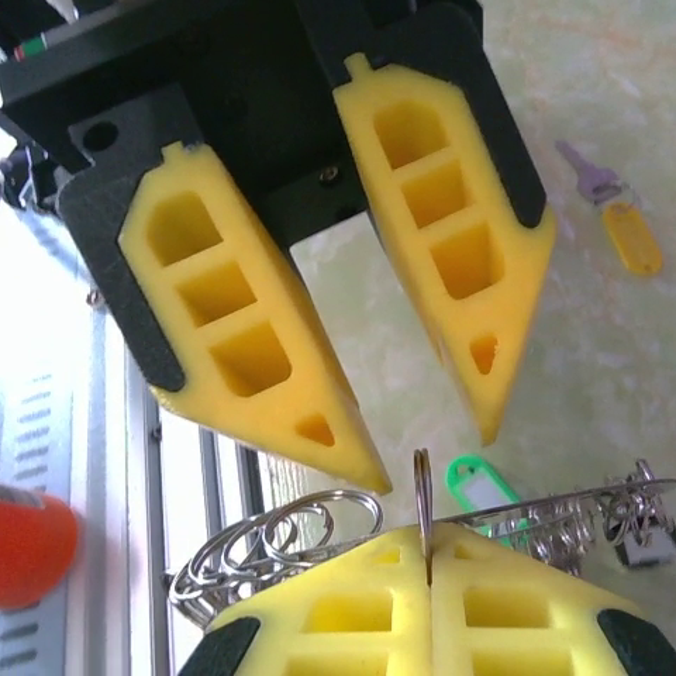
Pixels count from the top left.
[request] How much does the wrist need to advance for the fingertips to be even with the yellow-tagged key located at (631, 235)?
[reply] 23.4 cm
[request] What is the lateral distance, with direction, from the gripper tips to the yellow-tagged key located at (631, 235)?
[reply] Right by 11.8 cm
